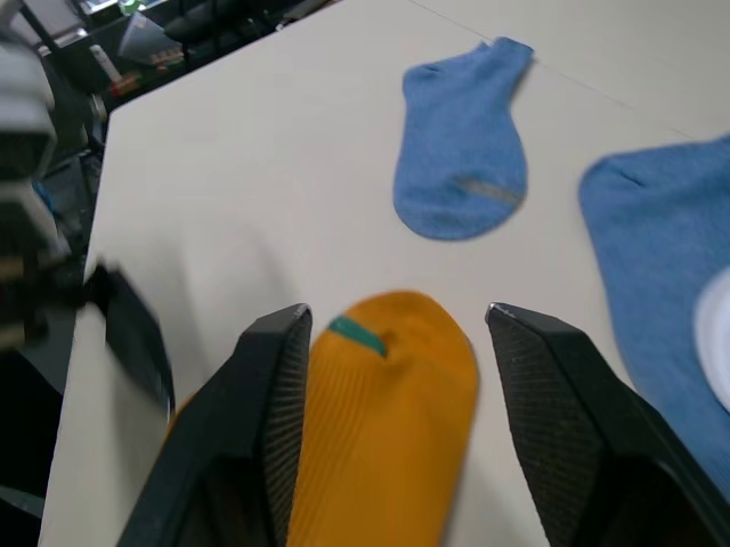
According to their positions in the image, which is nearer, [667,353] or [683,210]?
[667,353]

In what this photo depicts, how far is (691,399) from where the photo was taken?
0.15 meters

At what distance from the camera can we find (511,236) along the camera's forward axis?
23.5cm

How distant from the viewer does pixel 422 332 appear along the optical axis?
204 mm

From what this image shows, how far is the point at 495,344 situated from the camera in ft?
0.33

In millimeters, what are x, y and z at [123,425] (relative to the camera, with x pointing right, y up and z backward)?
(-125, -79, -229)

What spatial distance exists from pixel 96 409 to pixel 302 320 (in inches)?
8.34

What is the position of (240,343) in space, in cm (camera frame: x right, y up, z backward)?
(-2.0, -1.2, -7.2)

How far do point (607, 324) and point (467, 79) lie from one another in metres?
0.23

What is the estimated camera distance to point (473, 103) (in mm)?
315

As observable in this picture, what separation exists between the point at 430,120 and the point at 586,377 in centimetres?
28.4

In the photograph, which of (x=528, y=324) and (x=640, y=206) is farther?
(x=640, y=206)

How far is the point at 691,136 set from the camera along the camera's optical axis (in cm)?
24.5

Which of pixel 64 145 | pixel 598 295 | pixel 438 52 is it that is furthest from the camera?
pixel 438 52

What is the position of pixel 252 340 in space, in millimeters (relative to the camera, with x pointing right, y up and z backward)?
(-18, -11, -73)

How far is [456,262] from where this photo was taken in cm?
23.4

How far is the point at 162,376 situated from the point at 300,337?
0.327 feet

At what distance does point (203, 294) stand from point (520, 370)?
234 millimetres

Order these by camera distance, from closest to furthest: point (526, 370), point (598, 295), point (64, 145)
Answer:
point (526, 370), point (64, 145), point (598, 295)

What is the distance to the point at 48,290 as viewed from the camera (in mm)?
168

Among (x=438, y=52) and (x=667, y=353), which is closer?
(x=667, y=353)

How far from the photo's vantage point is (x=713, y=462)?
0.459ft

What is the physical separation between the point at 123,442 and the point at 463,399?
0.17m
